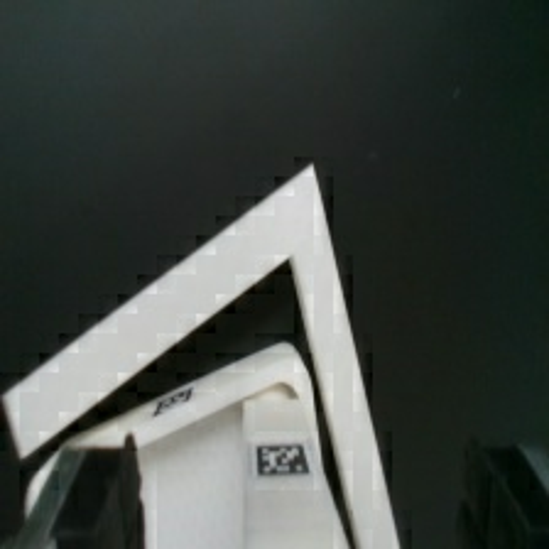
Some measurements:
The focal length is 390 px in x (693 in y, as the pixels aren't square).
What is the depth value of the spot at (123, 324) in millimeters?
Its depth is about 198mm.
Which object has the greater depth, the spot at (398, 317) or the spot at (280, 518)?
It's the spot at (398, 317).
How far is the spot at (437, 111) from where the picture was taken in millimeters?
The camera is 235mm from the spot at (437, 111).
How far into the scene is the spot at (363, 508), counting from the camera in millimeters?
213mm or so.
